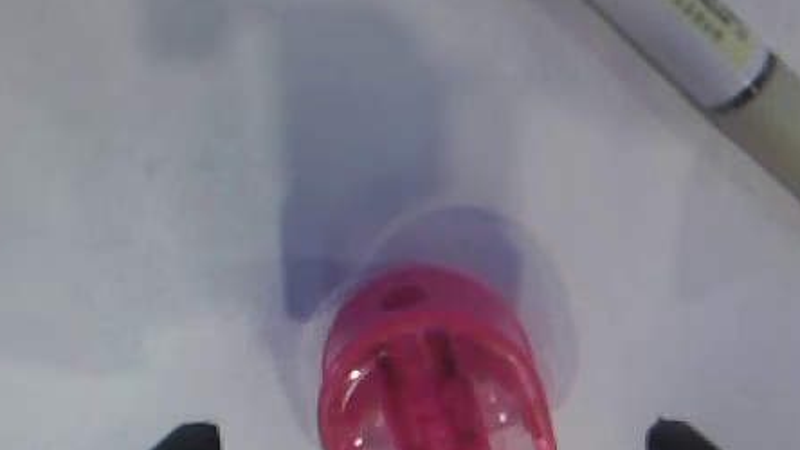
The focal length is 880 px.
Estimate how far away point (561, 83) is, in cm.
13.3
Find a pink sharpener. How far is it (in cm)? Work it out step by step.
Pixel: (436, 393)
Edges: (317, 426), (532, 354)
Apparent span = √((532 - 317)² + (426 - 354)²) = 227 px
Physical span ≈ 3.6 cm
Depth = focal length · physical span / apparent span = 880 · 3.6 / 227 = 14.0 cm
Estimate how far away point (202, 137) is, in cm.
13.4
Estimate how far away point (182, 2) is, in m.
0.126
